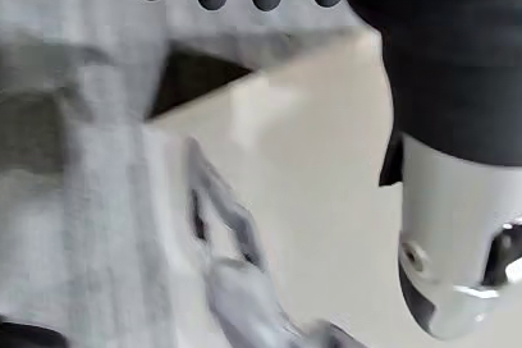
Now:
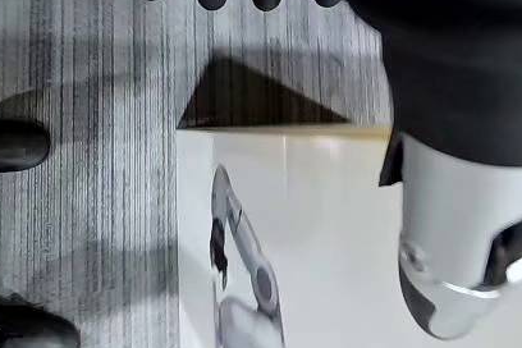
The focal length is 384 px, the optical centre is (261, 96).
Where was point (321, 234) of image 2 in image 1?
[286, 163]
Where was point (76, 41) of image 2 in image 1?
[26, 49]
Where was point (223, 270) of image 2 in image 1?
[204, 237]
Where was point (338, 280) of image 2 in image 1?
[307, 200]
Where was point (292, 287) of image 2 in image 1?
[269, 227]
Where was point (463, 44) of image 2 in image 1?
on the gripper
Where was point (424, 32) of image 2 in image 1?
on the gripper
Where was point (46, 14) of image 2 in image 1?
out of view
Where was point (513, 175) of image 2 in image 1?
on the gripper
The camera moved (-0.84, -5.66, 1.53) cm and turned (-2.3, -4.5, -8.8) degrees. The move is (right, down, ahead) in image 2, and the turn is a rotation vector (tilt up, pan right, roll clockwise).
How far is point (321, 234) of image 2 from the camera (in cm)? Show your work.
In image 1: (286, 163)
Lens distortion: small
Without the rotation = (286, 163) rotated by (2.3, 4.5, 8.8) degrees = (307, 153)
Shift in y = 153 - 234 = -81 px
Pixels from centre = 153 - 96 = 57 px
Depth = (focal length * move down - pixels from centre * move ahead) / shift = (384 * (-5.66) - 57 * 1.53) / (-81) = (-2173.44 - 87.21) / (-81) = -2260.65 / (-81) = 27.9 cm
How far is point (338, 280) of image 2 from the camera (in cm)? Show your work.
In image 1: (307, 200)
Lens distortion: small
Without the rotation = (307, 200) rotated by (2.3, 4.5, 8.8) degrees = (322, 193)
Shift in y = 193 - 280 = -87 px
Pixels from centre = 193 - 96 = 97 px
Depth = (focal length * move down - pixels from centre * move ahead) / shift = (384 * (-5.66) - 97 * 1.53) / (-87) = (-2173.44 - 148.41) / (-87) = -2321.85 / (-87) = 26.7 cm
